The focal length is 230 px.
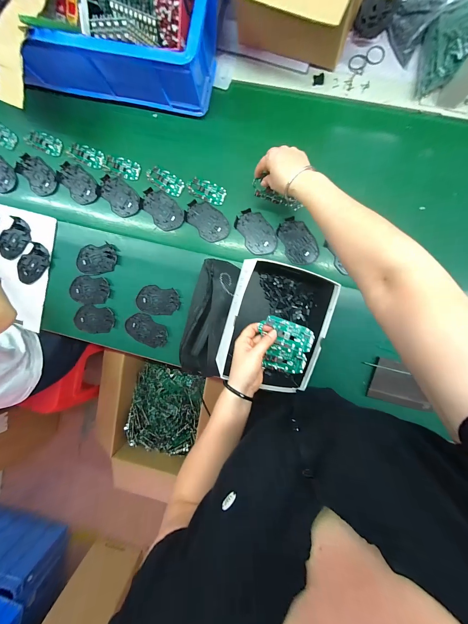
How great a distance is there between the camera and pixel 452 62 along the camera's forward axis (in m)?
0.424

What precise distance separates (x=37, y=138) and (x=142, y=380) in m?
0.931

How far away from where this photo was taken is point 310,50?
439 mm

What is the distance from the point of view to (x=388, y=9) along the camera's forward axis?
45.3 cm

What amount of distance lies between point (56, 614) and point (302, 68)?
7.766 ft

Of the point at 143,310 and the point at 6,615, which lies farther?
the point at 6,615

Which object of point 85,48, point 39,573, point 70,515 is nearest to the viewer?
point 85,48

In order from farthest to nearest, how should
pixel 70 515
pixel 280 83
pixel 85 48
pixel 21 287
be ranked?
pixel 70 515 → pixel 21 287 → pixel 280 83 → pixel 85 48

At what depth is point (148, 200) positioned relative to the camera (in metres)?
0.572

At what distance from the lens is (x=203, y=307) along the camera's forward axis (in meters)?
0.496

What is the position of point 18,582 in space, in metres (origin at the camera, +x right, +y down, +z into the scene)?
(-1.167, 1.463, 1.241)

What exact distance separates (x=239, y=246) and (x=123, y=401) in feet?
2.920

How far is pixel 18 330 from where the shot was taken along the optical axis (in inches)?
28.97

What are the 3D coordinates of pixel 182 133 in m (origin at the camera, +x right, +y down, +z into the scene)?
(-0.123, -0.426, 0.549)

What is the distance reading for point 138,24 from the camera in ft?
1.294

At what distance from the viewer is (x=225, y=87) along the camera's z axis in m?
0.527

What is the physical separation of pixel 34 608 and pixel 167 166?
97.04 inches

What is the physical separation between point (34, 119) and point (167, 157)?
35.2 centimetres

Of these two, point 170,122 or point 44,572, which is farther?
point 44,572

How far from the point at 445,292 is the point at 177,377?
1.045 m

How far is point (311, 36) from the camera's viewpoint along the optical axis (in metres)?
0.419

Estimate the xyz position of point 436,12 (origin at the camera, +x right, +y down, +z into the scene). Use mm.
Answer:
(376, -555, 426)
